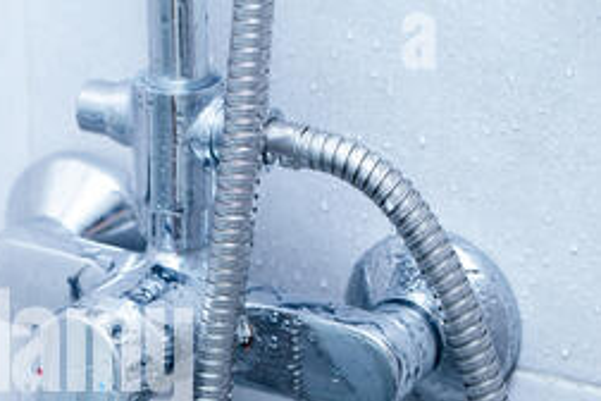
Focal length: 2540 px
- Checking: how far is the shower faucet @ x=139, y=316 from my camera right now? (in mm)
- Maybe 987 millimetres.
- Checking: how far is the flexible metal hose @ x=473, y=378 from my camera right now? (in mm)
- Maybe 984 millimetres.
- Now find how far the flexible metal hose @ x=473, y=378 is from the shower faucet @ x=139, y=316. (in mm)
- roughly 131 millimetres
